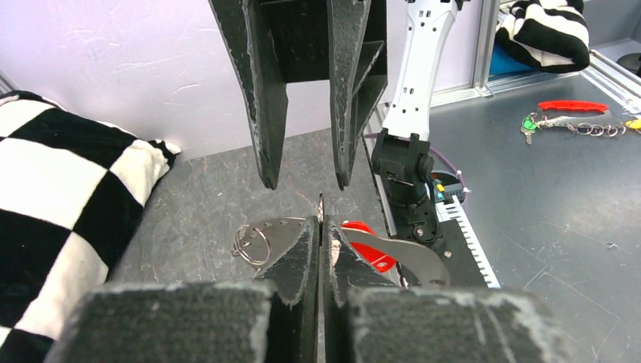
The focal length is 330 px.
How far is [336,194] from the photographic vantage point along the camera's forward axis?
636mm

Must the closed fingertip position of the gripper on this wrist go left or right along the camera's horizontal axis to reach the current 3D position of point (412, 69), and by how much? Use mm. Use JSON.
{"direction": "right", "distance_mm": 125}

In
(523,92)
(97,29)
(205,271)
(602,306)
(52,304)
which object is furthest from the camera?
(523,92)

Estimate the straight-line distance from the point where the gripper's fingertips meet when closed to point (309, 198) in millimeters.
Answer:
496

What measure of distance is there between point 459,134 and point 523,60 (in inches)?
9.48

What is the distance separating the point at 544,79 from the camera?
74.2 centimetres

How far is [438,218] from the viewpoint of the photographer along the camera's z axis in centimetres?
54.6

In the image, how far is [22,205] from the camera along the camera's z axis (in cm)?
48.7

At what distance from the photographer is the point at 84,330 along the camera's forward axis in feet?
0.102

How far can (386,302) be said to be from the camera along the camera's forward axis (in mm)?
33

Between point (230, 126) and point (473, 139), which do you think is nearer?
point (473, 139)

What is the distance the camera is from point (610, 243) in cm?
46.1

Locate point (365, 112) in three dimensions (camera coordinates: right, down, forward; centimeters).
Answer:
(2.1, -3.7, 17.0)

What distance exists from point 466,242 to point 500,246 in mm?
49

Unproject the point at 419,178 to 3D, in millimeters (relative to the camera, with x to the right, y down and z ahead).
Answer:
(141, -7, 493)

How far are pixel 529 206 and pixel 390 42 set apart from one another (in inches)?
16.73

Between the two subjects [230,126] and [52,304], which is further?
[230,126]

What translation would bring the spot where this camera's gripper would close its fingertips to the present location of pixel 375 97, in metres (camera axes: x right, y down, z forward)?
(0.029, -0.064, 0.027)

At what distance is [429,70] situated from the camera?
45.6 centimetres

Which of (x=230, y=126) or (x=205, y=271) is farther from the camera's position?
(x=230, y=126)

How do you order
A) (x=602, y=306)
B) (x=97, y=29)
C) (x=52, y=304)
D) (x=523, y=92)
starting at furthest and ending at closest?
(x=523, y=92) → (x=97, y=29) → (x=52, y=304) → (x=602, y=306)

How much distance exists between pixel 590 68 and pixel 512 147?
334 mm

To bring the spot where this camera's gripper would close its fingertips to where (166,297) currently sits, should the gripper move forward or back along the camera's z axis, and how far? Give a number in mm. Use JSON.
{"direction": "back", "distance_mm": 116}

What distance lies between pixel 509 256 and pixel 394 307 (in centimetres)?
52.9

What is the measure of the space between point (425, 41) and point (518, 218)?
1.020 ft

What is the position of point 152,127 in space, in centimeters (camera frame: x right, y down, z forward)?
(-42.4, -13.5, 79.4)

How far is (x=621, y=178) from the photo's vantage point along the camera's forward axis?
52.9 centimetres
